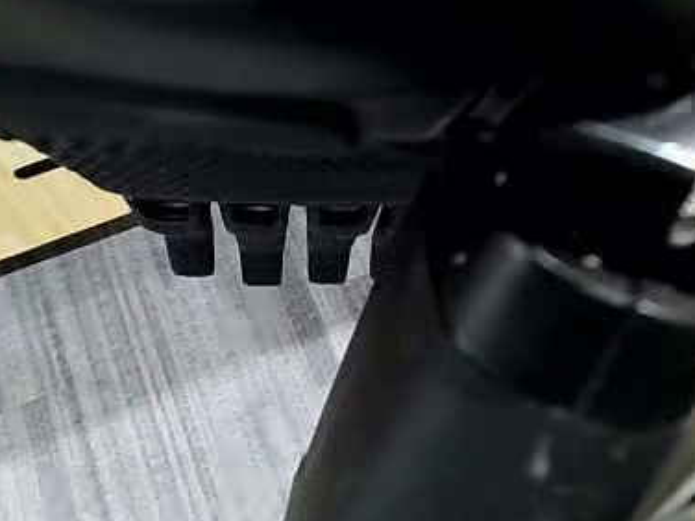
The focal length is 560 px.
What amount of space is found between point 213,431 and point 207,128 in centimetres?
61.8

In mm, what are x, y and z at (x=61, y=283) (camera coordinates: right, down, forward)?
(-363, 29, 691)

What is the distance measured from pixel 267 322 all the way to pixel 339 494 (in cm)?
61.8

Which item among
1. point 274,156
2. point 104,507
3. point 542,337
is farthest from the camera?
point 104,507

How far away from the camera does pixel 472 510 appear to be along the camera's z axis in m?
0.06

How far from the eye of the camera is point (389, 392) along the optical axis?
6.3 centimetres

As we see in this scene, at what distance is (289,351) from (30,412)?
32.0 centimetres

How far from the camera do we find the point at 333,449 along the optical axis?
0.07 metres

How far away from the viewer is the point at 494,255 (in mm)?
53

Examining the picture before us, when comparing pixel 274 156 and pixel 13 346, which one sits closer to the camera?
pixel 274 156

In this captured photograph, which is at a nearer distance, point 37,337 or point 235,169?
point 235,169

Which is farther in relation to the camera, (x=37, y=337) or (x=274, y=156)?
(x=37, y=337)

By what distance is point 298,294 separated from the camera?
0.69 metres

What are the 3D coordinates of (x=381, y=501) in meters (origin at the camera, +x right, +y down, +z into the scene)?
(0.004, 0.029, 0.065)

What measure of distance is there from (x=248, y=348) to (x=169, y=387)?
0.348 ft

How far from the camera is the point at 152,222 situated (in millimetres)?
129

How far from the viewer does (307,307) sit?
687mm

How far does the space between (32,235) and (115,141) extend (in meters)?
0.68

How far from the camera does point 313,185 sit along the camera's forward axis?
0.08 m

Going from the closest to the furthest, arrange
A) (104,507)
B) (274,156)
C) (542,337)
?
(542,337) → (274,156) → (104,507)

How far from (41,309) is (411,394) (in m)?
0.73

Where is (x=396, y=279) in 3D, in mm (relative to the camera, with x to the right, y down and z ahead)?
(5, 2, 63)

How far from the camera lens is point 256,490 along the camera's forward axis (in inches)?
23.64
